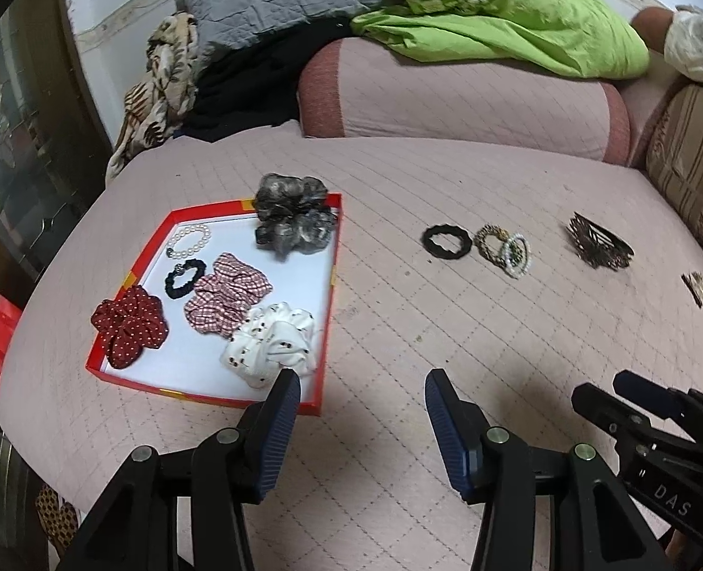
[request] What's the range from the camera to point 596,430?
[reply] ~0.181 m
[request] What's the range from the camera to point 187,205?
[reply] ~0.454 m
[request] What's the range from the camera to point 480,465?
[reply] ~0.063 m
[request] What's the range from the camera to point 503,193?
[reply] ~0.403 m
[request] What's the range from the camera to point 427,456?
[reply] ~0.196 m
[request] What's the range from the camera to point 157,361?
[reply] ~0.257 m
